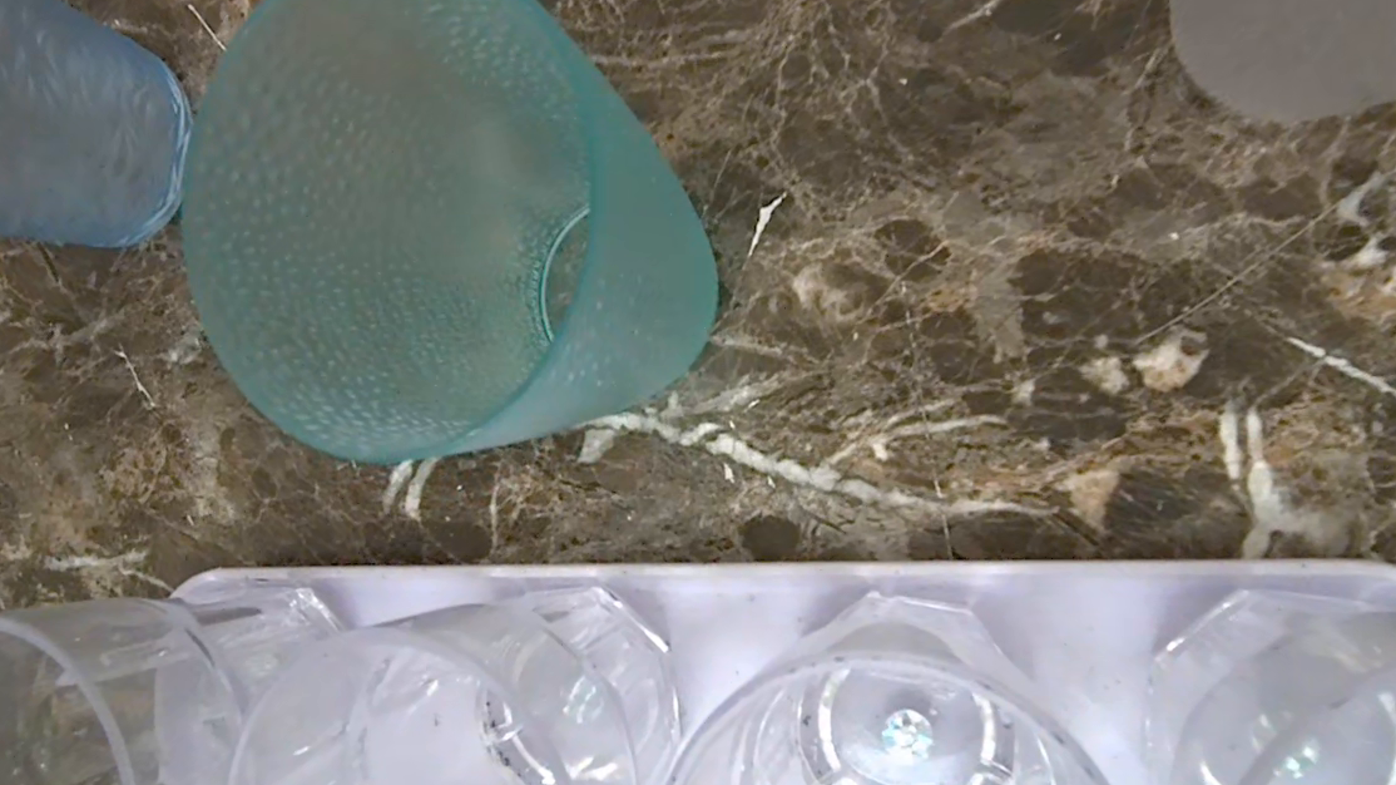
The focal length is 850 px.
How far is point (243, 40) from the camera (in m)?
0.143
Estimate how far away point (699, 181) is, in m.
0.242
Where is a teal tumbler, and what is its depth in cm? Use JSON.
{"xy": [506, 285], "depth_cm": 23.5}
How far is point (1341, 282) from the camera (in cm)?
20.1
